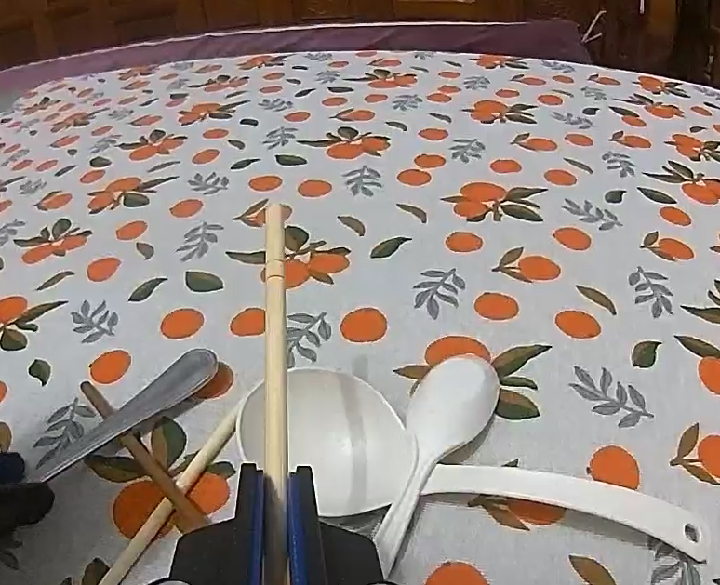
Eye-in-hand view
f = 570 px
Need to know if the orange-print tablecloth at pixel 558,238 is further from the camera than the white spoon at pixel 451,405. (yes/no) yes
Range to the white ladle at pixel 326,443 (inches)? I'd say 7.4in.
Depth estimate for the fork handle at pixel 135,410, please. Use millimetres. 225mm, roughly.
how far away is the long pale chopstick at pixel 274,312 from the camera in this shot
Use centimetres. Around 14.7cm.
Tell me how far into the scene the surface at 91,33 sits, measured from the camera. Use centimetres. I'd estimate 129.3cm.
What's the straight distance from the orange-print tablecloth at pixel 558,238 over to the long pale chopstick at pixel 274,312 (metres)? Roughly 0.204m.
